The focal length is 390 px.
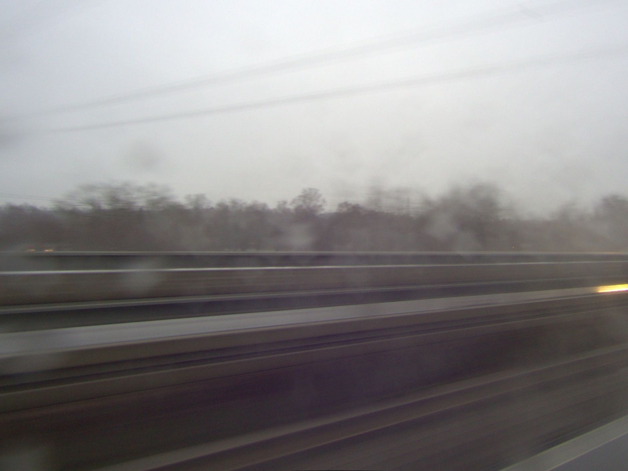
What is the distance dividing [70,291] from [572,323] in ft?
20.2

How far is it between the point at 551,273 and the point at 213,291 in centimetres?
443

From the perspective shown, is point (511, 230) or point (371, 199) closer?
point (371, 199)

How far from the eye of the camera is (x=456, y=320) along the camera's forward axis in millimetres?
3837

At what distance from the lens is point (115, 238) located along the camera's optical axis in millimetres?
3718

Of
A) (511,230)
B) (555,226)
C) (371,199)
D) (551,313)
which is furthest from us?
(555,226)

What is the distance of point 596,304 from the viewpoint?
16.8 feet

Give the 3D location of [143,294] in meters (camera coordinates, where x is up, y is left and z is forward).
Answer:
(-0.38, 1.13, 2.64)

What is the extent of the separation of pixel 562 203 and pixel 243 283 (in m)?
40.3

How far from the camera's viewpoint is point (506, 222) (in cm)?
3167

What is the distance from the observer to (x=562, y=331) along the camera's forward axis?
202 inches

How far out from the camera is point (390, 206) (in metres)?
27.2

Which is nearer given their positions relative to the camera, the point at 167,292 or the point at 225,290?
the point at 167,292

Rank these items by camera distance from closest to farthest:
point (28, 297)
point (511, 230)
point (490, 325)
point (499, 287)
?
point (28, 297) → point (490, 325) → point (499, 287) → point (511, 230)

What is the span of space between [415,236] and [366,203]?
417cm

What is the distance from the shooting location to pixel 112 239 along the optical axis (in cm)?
372

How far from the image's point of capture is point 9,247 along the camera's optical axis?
3431mm

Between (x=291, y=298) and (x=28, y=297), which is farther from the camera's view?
(x=291, y=298)

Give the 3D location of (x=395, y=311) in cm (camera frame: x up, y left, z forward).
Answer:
(-67, -75, 350)

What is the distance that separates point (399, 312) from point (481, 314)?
3.72 feet

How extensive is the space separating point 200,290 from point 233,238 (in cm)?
150

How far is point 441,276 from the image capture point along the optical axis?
394 centimetres

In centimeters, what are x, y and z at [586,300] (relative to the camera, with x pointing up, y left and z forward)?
(-84, -366, 495)
